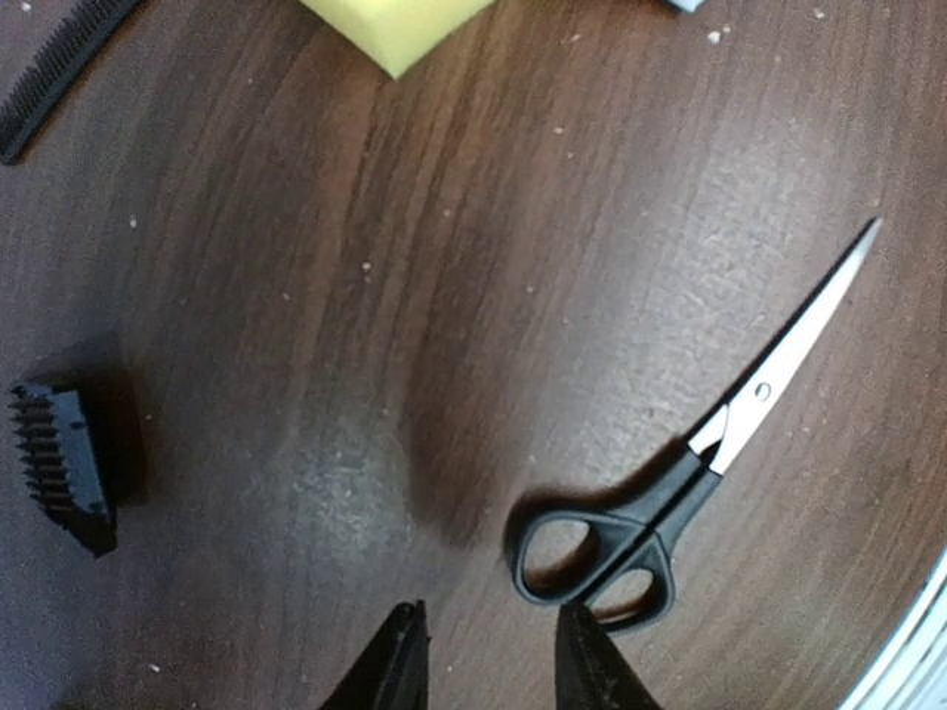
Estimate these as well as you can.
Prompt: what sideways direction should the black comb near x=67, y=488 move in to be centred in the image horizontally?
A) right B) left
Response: A)

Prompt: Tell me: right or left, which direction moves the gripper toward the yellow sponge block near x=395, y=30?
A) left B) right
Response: A)

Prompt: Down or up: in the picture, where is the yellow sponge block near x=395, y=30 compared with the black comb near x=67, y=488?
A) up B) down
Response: A)

